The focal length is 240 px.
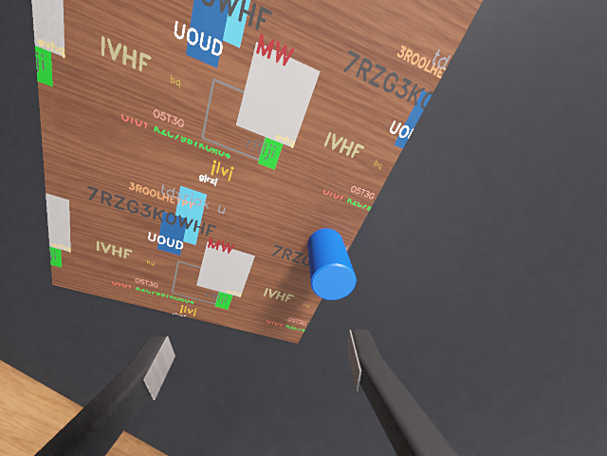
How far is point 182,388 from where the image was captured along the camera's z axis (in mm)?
329

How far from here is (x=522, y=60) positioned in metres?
0.174

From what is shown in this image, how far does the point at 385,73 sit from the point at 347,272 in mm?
144

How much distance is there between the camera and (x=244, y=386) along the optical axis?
1.085 ft

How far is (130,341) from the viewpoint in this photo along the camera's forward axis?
0.940 ft

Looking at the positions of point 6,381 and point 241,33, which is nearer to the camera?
point 241,33

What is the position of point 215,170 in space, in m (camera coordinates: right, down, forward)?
(-0.072, -0.047, 0.199)

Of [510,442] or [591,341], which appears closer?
[591,341]

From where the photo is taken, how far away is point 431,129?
19.3 cm

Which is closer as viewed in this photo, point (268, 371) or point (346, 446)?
point (268, 371)

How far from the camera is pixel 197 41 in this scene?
16.2 cm

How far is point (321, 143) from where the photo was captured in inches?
7.59

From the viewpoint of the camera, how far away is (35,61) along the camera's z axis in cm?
16.6

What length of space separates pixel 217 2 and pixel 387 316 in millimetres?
314

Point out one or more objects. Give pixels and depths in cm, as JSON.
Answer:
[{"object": "cylinder", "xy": [329, 265], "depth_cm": 17.4}]

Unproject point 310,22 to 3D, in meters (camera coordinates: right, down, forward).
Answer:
(0.005, -0.134, 0.159)

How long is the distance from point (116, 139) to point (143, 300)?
16.3cm

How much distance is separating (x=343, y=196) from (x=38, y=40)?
0.770ft
